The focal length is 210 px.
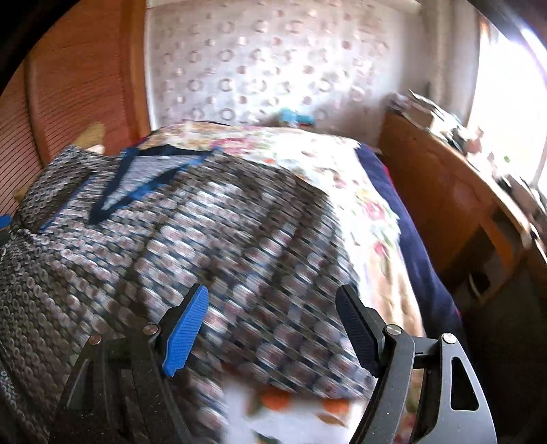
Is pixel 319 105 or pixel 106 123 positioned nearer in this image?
pixel 106 123

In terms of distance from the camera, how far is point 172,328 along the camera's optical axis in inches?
2.73

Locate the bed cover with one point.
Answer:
[369,205]

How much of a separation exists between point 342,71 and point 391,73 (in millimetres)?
499

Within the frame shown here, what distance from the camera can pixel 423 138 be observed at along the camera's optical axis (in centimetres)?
114.1

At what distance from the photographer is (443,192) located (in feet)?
3.182

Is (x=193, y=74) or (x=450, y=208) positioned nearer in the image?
(x=450, y=208)

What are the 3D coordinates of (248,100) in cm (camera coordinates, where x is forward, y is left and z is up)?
(173.3, 22.5, 127.8)

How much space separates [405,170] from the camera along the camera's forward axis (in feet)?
4.536

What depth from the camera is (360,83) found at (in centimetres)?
147.8

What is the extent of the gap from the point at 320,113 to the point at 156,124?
1765 mm

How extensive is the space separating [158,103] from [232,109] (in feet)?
2.773

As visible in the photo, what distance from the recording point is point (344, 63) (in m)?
1.367

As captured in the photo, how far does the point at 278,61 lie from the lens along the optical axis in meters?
1.444

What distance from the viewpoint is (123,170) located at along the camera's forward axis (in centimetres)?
24.9

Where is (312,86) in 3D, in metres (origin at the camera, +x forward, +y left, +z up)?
(1.589, -0.375, 1.367)

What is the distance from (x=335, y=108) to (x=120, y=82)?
179.5 cm

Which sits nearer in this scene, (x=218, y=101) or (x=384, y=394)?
(x=384, y=394)

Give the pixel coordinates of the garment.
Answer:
[205, 232]
